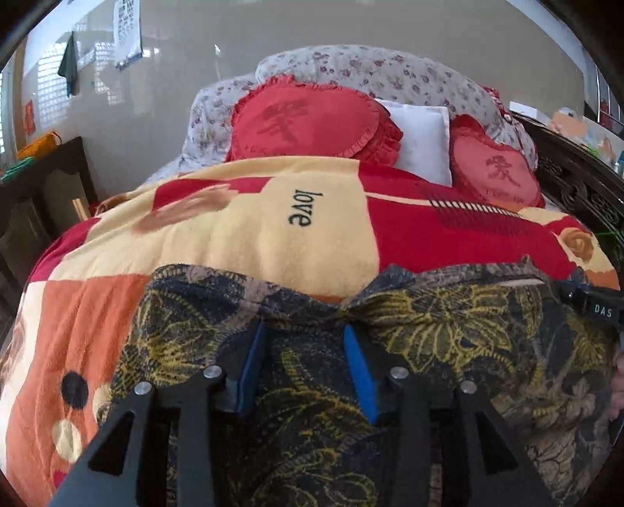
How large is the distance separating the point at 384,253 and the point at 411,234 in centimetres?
4.0

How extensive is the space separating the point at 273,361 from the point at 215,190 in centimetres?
19.2

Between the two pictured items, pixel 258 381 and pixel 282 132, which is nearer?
pixel 258 381

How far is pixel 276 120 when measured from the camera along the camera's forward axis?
0.470 m

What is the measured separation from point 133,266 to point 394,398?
17.9 centimetres

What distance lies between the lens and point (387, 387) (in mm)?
71

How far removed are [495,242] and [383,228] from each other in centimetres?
11.7

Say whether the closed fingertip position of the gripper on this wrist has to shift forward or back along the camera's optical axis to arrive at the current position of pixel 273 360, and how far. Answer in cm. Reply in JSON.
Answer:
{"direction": "back", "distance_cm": 3.0}

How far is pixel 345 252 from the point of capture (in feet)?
0.504

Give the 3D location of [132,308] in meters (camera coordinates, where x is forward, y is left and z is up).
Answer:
(0.123, 0.108, -0.026)

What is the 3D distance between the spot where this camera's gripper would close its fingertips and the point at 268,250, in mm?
55

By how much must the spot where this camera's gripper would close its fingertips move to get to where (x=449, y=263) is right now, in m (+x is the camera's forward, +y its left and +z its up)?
(0.019, -0.106, 0.037)

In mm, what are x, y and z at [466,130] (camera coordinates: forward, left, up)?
(542, -528, 438)

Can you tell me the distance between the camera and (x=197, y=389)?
0.066m

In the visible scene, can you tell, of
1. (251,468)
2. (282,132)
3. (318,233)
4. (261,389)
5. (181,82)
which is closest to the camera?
(251,468)

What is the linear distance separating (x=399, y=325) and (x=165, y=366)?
11.4 cm

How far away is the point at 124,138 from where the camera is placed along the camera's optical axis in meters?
0.866

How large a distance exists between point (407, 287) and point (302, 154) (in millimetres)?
406

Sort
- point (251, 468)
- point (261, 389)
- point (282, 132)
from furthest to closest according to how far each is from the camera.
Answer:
point (282, 132) → point (261, 389) → point (251, 468)

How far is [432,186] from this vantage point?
0.267 metres

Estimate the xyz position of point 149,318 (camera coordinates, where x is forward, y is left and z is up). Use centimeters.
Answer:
(10.3, 7.9, -2.6)

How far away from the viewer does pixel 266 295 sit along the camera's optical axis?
0.113 meters

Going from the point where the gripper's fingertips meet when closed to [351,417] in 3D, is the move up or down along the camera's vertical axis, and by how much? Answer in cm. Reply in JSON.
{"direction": "down", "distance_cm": 2.4}

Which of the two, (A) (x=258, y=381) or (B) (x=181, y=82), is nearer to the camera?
(A) (x=258, y=381)

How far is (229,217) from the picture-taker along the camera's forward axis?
17.5 centimetres

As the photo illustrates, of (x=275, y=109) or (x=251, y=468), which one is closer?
(x=251, y=468)

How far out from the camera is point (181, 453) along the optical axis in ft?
0.134
